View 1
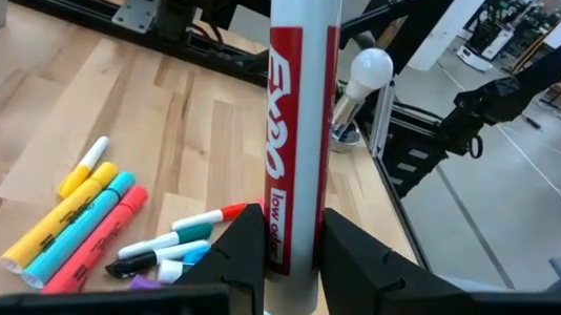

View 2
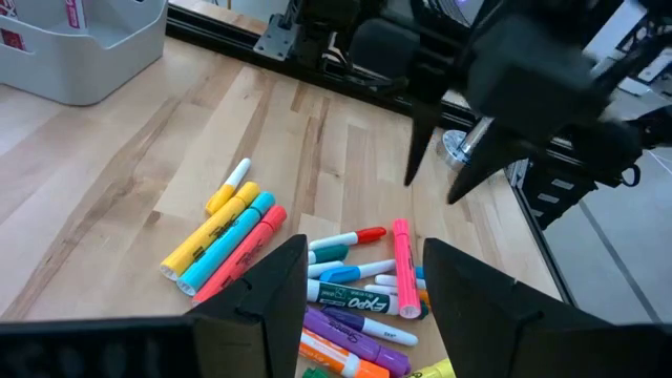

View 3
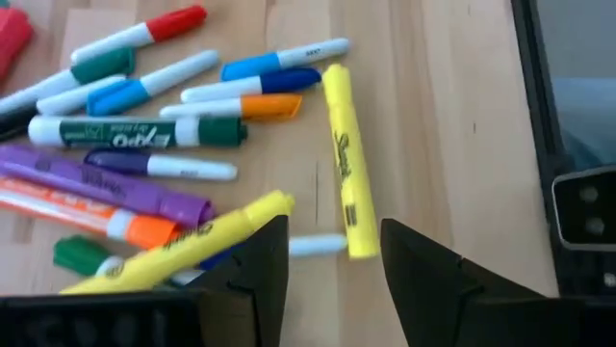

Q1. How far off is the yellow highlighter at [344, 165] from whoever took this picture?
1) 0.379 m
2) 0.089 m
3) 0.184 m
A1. 3)

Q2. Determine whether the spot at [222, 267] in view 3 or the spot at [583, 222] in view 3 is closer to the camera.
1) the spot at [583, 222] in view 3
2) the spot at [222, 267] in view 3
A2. 2)

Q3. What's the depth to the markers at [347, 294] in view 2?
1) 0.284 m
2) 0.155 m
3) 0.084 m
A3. 1)

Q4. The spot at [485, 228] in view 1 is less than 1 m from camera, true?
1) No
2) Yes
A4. 1)

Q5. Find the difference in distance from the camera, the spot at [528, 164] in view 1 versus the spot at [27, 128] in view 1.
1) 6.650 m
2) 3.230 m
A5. 2)

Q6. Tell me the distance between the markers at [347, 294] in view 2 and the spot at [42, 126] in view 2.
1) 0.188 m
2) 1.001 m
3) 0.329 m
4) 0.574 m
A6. 3)

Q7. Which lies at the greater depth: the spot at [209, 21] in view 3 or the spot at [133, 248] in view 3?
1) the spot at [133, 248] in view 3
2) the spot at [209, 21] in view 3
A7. 2)

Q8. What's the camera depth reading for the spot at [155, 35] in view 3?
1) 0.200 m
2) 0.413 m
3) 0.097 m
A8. 1)

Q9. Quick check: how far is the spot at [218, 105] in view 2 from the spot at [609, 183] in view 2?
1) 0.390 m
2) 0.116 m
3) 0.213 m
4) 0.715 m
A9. 4)

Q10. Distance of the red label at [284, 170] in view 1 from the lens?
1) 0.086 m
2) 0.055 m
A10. 1)

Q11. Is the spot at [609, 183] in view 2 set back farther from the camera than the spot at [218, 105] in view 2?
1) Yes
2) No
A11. 1)

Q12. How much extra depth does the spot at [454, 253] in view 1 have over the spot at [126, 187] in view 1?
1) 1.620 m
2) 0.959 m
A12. 1)

